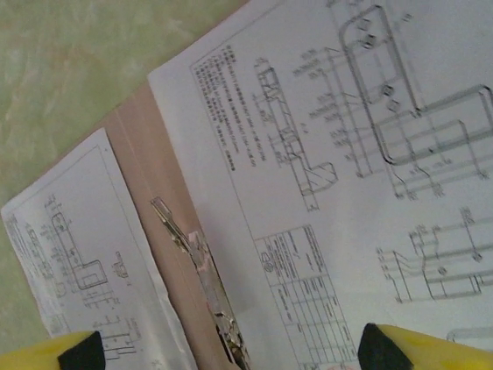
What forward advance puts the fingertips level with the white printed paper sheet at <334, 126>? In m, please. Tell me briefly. Roughly 0.090m ahead of the tips.
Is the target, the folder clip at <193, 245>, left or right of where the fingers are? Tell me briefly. Left for the folder clip at <193, 245>.
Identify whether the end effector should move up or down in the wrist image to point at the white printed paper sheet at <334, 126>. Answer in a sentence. Head up to aim at the white printed paper sheet at <334, 126>.
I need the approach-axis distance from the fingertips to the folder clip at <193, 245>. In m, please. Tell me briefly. About 0.122m along the axis.
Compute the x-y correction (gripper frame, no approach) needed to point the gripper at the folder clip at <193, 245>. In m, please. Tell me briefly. Move 0.023m to the left and 0.040m down.
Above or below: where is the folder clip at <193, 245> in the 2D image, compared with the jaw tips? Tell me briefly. The folder clip at <193, 245> appears above the jaw tips in the 2D image.
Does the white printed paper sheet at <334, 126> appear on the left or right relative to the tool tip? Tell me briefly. Pretty sure it's right.
